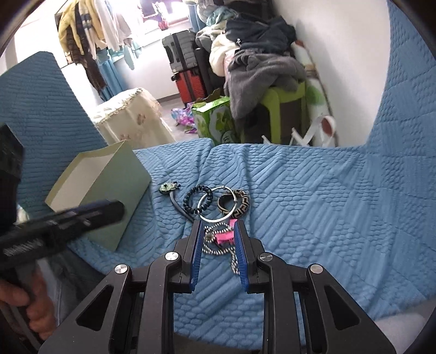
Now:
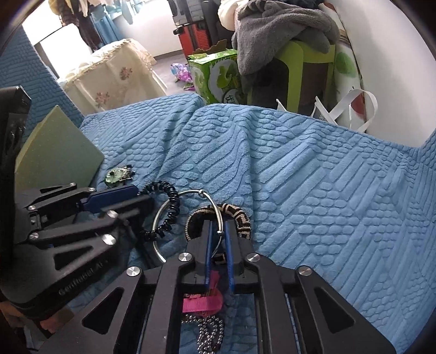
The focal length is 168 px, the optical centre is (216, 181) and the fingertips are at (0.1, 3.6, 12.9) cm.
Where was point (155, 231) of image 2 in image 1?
[199, 208]
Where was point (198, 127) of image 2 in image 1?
[215, 158]
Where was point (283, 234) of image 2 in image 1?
[267, 202]
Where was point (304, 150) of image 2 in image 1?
[275, 163]
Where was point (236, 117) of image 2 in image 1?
[236, 151]
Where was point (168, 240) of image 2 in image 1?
[208, 213]
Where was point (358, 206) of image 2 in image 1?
[310, 185]
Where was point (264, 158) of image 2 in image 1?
[253, 170]
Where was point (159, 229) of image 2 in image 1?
[202, 207]
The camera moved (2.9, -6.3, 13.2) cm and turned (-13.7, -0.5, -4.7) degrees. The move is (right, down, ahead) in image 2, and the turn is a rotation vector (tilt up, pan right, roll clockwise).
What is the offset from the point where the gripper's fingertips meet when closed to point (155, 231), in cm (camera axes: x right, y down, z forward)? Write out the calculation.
In image 1: (199, 208)
Lens distortion: small
Corrected for the turn = (199, 208) rotated by (13.7, 0.5, 4.7) degrees = (200, 166)
Disparity in y = 166 − 231 = -65 px
Pixels from centre = 166 − 181 = -15 px
Depth = (focal length × move down − pixels from centre × move ahead) / disparity = (168 × (-6.3) − (-15) × 13.2) / (-65) = (-1058.4 − (-198)) / (-65) = -860.4 / (-65) = 13.2 cm
Right of the camera ≈ -5.3 cm
Down from the camera ≈ 4.3 cm
From the fingertips = (right, down, depth) − fingertips = (-5.3, 4.3, 13.2) − (0.1, 3.6, 12.9) = (-5.4, 0.7, 0.3) cm
Between the fingers? no
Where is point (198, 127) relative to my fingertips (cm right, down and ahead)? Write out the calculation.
In image 1: (215, 158)
Lens distortion: small
Corrected for the turn = (215, 158) rotated by (13.7, 0.5, 4.7) degrees = (220, 115)
Disparity in x = 220 − 198 = 22 px
Pixels from centre = 220 − 216 = 4 px
Depth = (focal length × move right − pixels from centre × move ahead) / disparity = (168 × 2.9 − 4 × 13.2) / 22 = (487.2 − 52.8) / 22 = 434.4 / 22 = 19.7 cm
Right of the camera ≈ -2.2 cm
Down from the camera ≈ -6.7 cm
From the fingertips = (right, down, depth) − fingertips = (-2.2, -6.7, 19.7) − (0.1, 3.6, 12.9) = (-2.3, -10.3, 6.8) cm
Between the fingers? no
